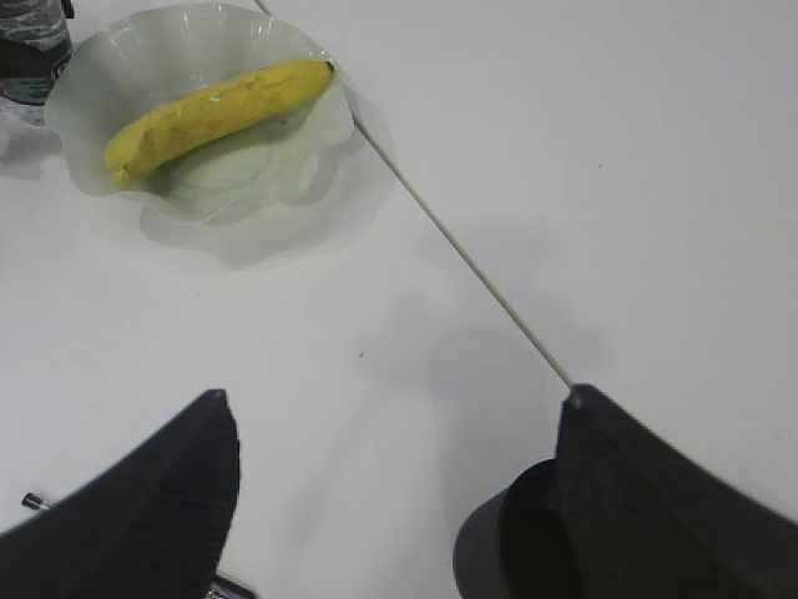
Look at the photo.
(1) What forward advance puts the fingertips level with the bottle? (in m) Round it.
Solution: roughly 0.35 m
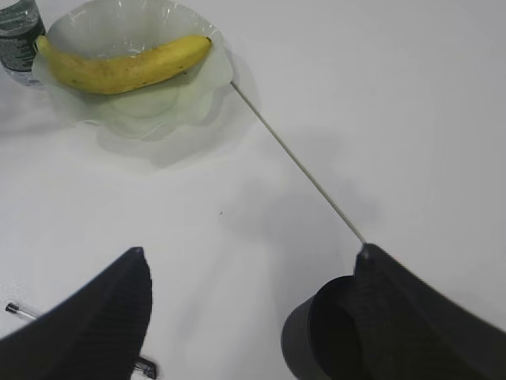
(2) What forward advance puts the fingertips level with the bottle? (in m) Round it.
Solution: roughly 0.35 m
